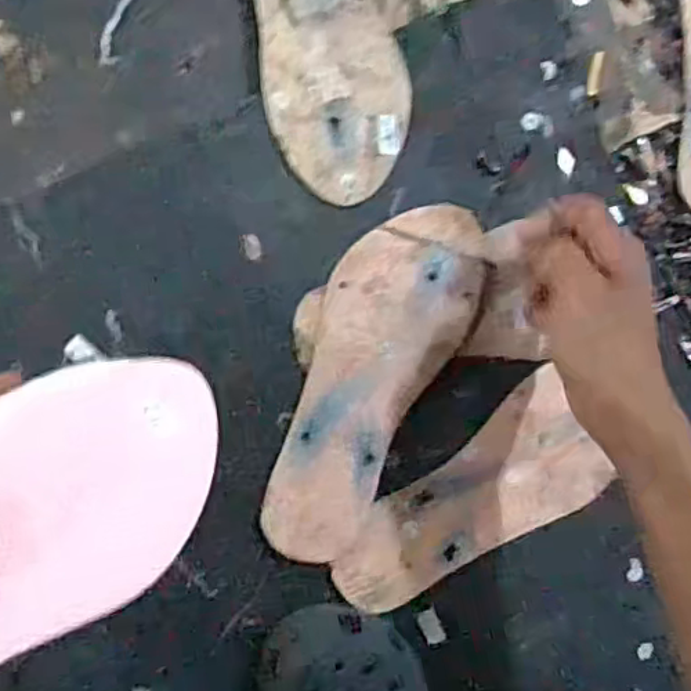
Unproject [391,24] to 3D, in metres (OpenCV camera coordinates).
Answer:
(0.028, -0.202, 0.488)

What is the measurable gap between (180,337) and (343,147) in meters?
0.156

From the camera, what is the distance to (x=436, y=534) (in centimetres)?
50.9

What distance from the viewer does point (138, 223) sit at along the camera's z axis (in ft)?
1.509

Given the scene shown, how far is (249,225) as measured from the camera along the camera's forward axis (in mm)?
472

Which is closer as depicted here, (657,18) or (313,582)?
(313,582)

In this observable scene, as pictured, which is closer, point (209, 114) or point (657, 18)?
point (209, 114)

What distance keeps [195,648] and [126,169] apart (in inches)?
11.57

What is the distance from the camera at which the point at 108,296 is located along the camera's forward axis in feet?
1.494

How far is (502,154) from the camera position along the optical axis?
0.507 meters

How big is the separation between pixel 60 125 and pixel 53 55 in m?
0.041

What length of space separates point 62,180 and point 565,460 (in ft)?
1.222

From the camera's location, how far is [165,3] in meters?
0.464

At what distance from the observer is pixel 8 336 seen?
449 mm

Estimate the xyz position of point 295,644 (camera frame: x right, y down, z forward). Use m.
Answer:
(-0.033, 0.186, 0.471)

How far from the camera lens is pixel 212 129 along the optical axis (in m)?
0.470

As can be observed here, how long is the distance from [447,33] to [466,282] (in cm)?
16.0

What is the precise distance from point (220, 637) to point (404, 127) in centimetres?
33.7

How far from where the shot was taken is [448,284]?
49.4cm

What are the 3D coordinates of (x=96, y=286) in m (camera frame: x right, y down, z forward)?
(-0.152, -0.035, 0.455)
